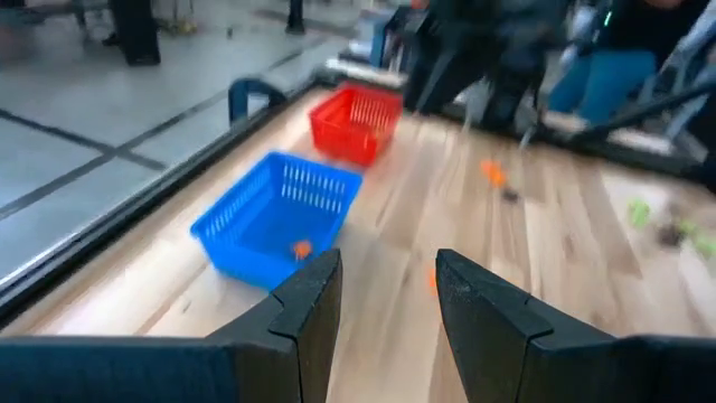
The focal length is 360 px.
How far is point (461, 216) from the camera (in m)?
0.465
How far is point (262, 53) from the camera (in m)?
3.516
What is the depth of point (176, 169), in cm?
43.6
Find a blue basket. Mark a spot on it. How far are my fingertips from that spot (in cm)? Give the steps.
Where the fingertips would meet: pixel (393, 267), depth ≈ 11.0 cm
Blue basket: pixel (282, 208), depth ≈ 42.0 cm
Ahead = object depth − fingertip depth = 42.0 − 11.0 = 31.0 cm
Right of the fingertips ≈ -10.0 cm
Down from the fingertips ≈ -1.4 cm
Distance = √(ahead² + right² + down²) = √(31.0² + (-10.0)² + (-1.4)²) = 32.6 cm
